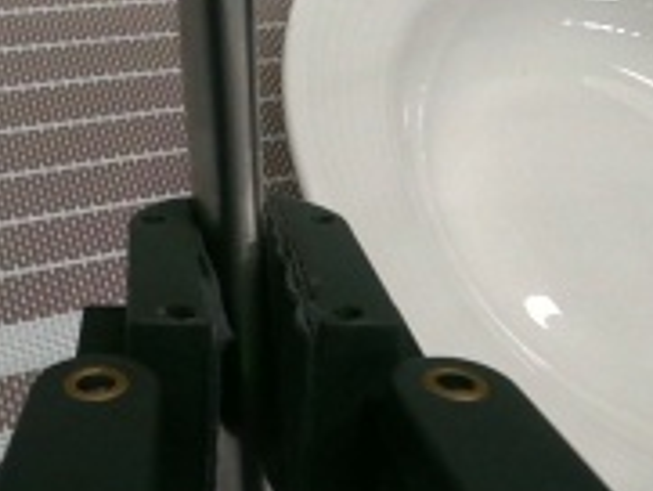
> At what distance from the camera does the surface at (470, 30) appear? Use meters.
About 0.229 m
> So which is further, the surface at (488, 409) or the surface at (571, 164)?
The surface at (571, 164)
> Estimate the camera's range to the surface at (640, 59). Use meters.
About 0.257 m
